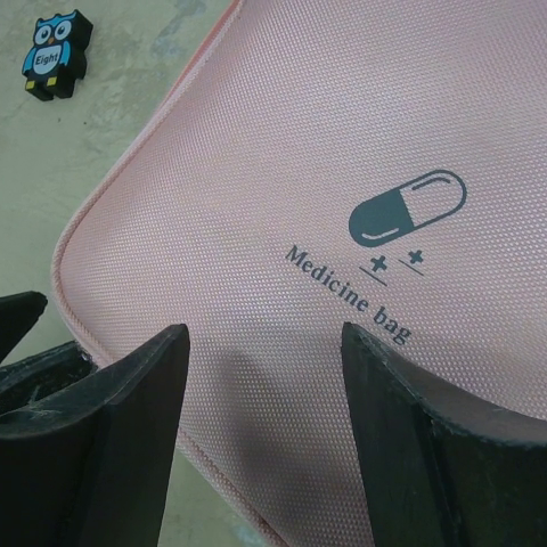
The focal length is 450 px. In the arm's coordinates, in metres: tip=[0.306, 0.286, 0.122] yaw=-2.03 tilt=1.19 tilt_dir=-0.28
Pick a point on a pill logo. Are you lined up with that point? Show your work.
Pill logo: pixel (421, 202)
Spot straight below the gripper: (269, 336)
Error right in the picture ≈ 0.053 m
Error up in the picture ≈ 0.041 m
Picture right, in the arm's axes = (cos(yaw), sin(yaw)) = (cos(-2.03), sin(-2.03)) = (-0.443, -0.896)
Picture up, in the arm's axes = (-sin(yaw), cos(yaw)) = (0.896, -0.443)
Move = error right · picture right + error up · picture up = 0.053 · (-0.443, -0.896) + 0.041 · (0.896, -0.443) = (0.013, -0.066) m
Target = tip + move = (0.306, 0.286) + (0.013, -0.066) = (0.319, 0.220) m
Length of the move = √(0.013² + (-0.066)²) = 0.067 m
Lined up (within 0.02 m)? 0.067 ≥ 0.02, so no
